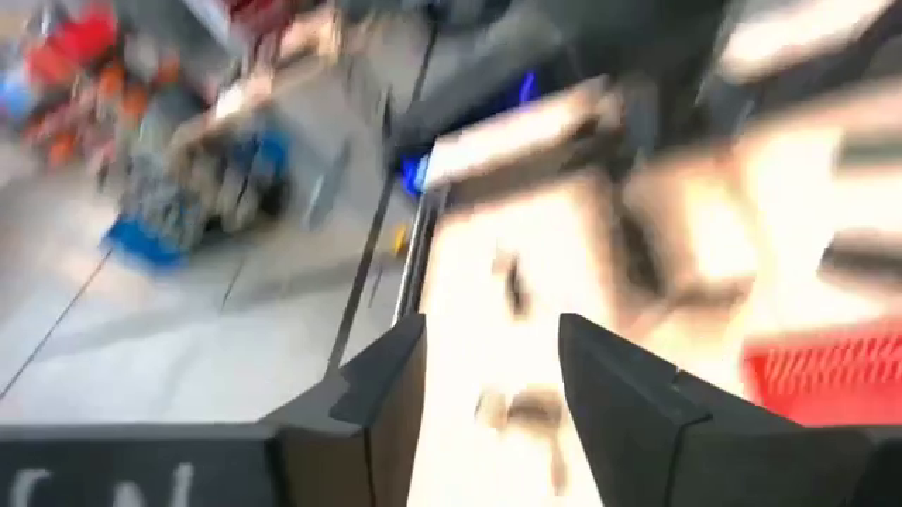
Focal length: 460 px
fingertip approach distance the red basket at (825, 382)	17.9 cm
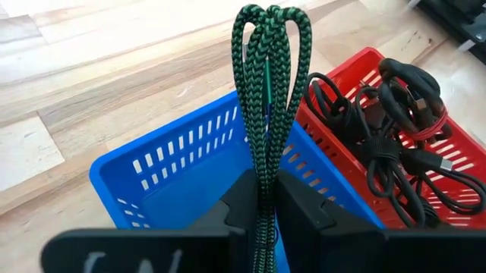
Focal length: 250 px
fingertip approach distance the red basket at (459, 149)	9.3 cm
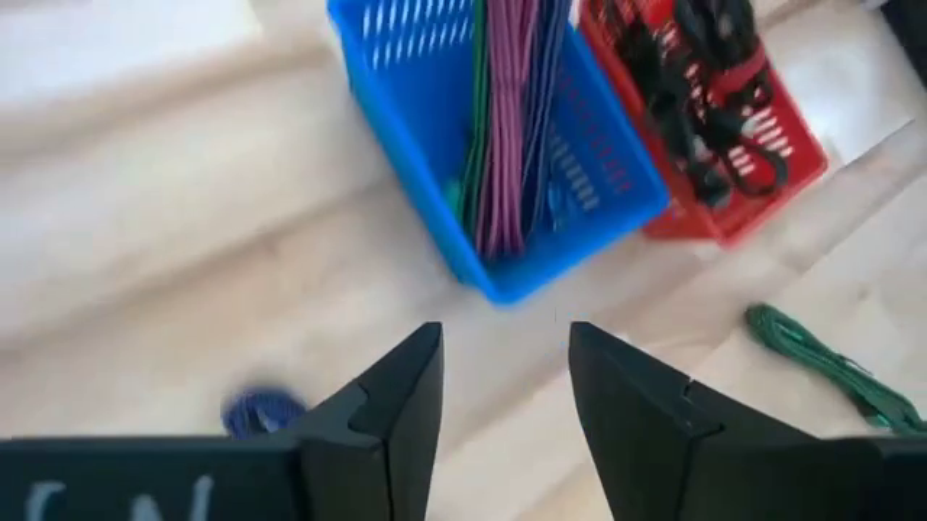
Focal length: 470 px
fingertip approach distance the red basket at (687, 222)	15.0 cm
